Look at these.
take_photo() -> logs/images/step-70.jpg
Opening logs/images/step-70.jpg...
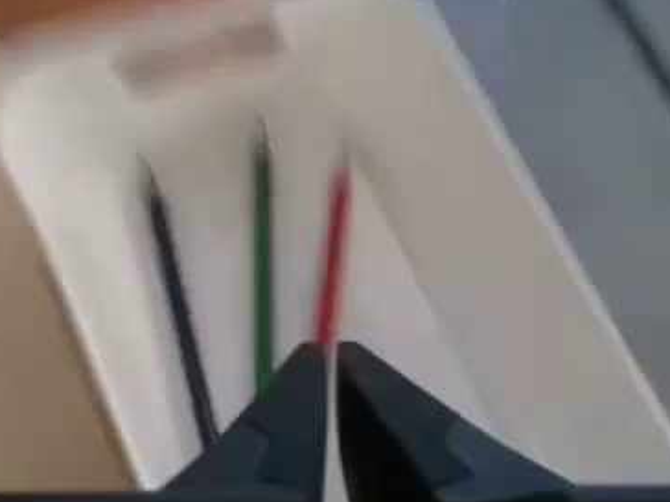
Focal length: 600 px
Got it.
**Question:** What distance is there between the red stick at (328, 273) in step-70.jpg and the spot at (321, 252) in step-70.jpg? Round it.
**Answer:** roughly 1 cm

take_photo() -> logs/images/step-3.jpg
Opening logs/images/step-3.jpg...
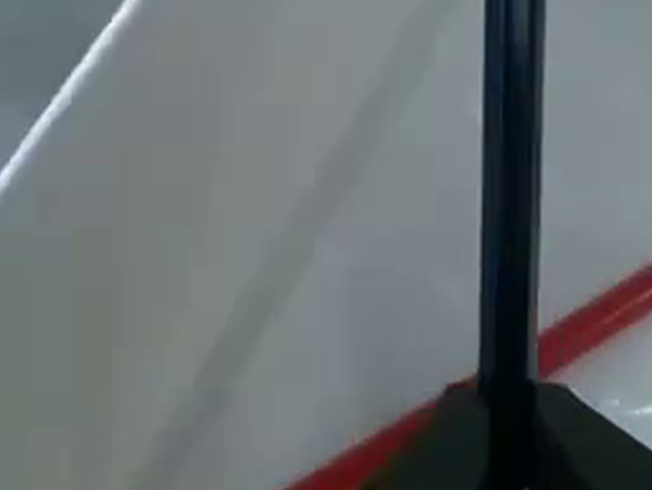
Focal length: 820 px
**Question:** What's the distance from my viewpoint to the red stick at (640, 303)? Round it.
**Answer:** roughly 14 cm

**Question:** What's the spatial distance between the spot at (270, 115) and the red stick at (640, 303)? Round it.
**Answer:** roughly 7 cm

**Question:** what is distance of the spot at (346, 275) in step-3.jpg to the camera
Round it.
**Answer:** roughly 16 cm

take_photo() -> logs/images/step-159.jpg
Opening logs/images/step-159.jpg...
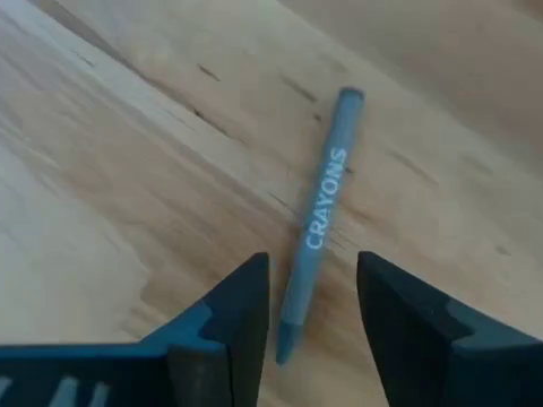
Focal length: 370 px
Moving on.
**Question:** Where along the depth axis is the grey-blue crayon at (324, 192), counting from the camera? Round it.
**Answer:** roughly 12 cm

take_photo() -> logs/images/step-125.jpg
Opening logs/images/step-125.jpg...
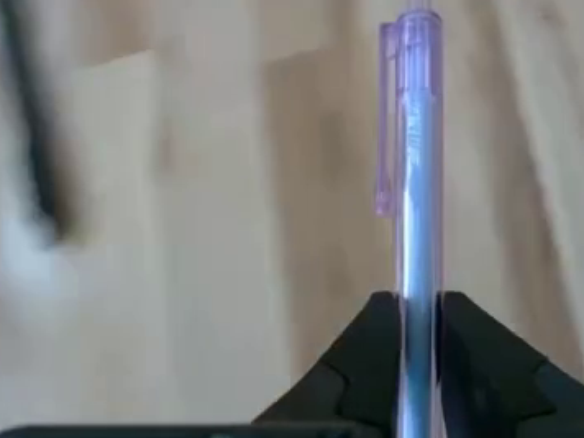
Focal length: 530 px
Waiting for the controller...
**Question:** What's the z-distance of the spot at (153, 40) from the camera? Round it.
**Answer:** roughly 22 cm

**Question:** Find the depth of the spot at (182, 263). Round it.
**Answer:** roughly 19 cm

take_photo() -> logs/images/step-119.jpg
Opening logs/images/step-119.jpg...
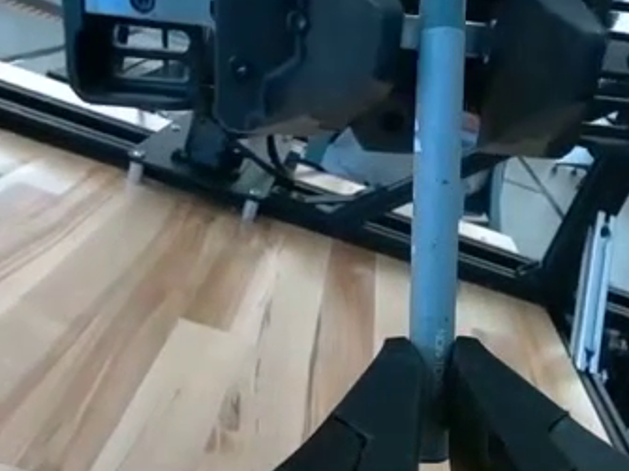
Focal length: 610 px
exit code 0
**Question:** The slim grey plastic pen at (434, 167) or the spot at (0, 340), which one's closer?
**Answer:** the slim grey plastic pen at (434, 167)

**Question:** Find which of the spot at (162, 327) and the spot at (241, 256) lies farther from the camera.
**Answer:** the spot at (241, 256)

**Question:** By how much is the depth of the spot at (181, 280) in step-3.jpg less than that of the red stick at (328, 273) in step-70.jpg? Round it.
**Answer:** 10 cm

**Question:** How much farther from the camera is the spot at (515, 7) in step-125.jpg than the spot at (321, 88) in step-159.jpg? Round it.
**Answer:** 5 cm

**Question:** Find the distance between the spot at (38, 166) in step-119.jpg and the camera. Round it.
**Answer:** roughly 54 cm

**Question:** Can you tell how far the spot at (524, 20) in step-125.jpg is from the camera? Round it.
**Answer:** roughly 17 cm

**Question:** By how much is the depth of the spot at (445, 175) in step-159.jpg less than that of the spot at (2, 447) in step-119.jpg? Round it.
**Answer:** 15 cm

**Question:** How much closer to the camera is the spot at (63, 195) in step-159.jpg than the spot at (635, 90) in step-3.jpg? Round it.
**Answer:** 4 cm

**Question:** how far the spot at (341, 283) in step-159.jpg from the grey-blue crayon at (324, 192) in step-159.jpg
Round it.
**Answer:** roughly 3 cm

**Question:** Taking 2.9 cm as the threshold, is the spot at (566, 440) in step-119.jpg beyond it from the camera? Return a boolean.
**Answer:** true

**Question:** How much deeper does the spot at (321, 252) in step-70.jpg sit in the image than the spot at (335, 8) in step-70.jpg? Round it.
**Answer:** roughly 4 cm

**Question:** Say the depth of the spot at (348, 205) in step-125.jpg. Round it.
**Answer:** roughly 18 cm

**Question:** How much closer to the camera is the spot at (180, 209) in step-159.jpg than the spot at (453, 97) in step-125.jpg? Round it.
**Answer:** 5 cm

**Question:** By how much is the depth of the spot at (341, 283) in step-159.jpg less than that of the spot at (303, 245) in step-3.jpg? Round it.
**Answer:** 4 cm

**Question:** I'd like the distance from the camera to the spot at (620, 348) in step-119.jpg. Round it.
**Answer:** roughly 59 cm

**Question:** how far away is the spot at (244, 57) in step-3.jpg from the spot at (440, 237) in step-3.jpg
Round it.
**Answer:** roughly 5 cm

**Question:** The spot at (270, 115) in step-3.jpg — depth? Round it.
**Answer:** roughly 14 cm

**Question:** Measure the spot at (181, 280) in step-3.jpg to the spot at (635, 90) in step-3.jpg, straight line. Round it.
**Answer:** roughly 10 cm

